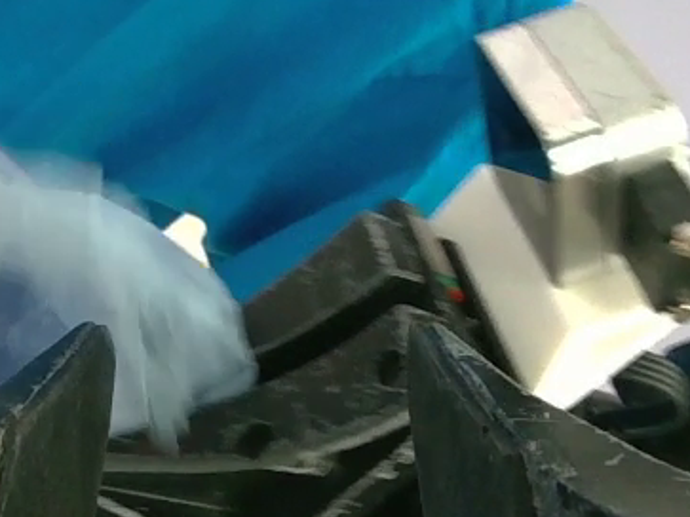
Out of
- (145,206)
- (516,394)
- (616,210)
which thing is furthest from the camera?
(145,206)

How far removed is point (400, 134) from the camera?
0.352m

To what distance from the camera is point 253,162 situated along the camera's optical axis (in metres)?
0.389

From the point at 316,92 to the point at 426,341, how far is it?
232 mm

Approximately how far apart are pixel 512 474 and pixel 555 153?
6.9cm

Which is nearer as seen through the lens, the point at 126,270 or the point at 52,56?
the point at 126,270

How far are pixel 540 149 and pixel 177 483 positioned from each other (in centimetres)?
10.2

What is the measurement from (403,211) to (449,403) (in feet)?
0.264

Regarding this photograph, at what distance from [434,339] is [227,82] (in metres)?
0.256

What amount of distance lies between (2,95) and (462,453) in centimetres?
42.5

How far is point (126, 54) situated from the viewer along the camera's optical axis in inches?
14.93

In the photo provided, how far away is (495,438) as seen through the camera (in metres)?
0.104

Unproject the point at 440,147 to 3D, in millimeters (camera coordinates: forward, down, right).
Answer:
(343, -46, 38)

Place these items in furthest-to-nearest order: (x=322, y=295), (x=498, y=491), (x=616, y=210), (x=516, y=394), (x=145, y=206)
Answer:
(x=145, y=206), (x=322, y=295), (x=616, y=210), (x=516, y=394), (x=498, y=491)

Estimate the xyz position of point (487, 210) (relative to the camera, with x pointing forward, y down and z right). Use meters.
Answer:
(0.191, -0.011, 0.032)

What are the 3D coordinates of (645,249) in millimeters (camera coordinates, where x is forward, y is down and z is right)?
(150, -2, 52)

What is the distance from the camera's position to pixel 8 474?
0.088 meters

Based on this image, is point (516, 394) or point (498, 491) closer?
point (498, 491)

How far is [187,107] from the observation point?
0.386 meters

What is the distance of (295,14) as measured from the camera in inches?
13.66

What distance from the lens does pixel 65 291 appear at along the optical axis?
0.164 metres

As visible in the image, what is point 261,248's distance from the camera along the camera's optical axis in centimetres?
40.2
